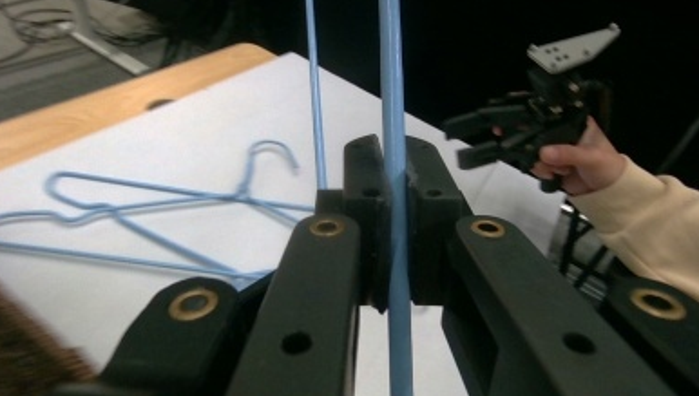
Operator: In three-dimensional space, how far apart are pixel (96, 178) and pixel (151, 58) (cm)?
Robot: 162.5
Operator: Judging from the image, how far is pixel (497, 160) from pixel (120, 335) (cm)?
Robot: 36.2
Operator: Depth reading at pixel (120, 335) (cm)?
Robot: 29.7
